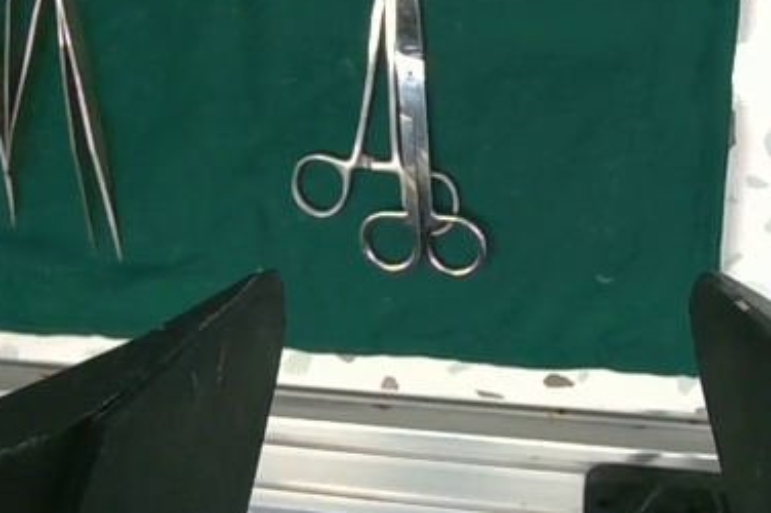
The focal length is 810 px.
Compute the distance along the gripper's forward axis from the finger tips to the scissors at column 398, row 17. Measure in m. 0.164 m
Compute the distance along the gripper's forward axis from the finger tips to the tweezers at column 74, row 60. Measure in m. 0.172 m
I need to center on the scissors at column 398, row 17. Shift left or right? left
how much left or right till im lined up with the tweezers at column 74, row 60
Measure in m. 0.172 m left
